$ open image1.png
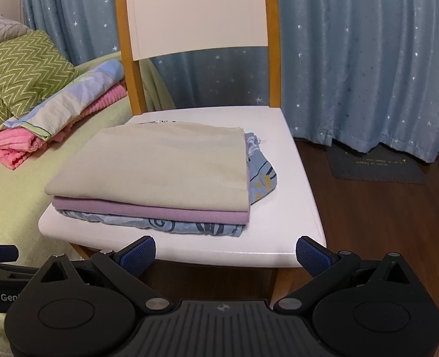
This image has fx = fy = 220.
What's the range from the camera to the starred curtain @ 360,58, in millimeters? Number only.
699
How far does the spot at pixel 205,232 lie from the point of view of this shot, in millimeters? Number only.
218
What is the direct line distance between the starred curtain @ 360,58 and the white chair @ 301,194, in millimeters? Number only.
841
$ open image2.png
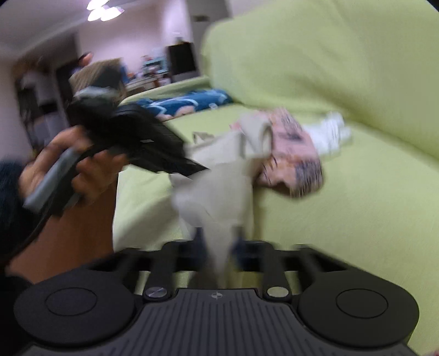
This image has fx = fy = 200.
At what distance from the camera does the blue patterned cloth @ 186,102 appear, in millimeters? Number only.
781
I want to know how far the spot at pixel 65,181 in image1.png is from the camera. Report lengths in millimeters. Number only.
241
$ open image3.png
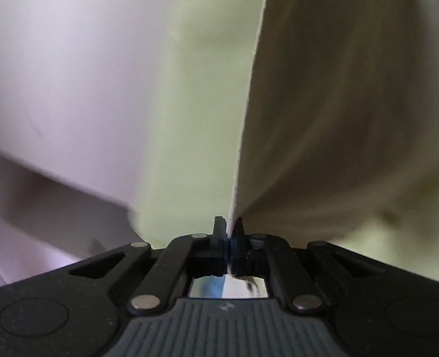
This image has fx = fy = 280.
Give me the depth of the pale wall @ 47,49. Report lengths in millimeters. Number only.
870
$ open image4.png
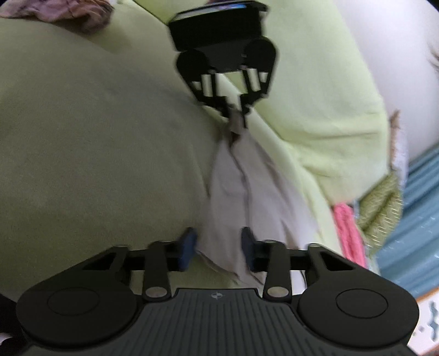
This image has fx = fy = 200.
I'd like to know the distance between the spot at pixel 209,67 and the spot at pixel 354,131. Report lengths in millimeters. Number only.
724
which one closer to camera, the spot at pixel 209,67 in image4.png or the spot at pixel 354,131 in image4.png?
spot at pixel 209,67 in image4.png
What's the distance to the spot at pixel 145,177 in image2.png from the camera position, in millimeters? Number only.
388
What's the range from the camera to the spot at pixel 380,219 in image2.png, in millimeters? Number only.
193
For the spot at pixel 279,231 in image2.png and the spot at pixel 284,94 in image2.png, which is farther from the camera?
spot at pixel 284,94 in image2.png
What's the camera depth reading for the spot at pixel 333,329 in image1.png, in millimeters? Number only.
41
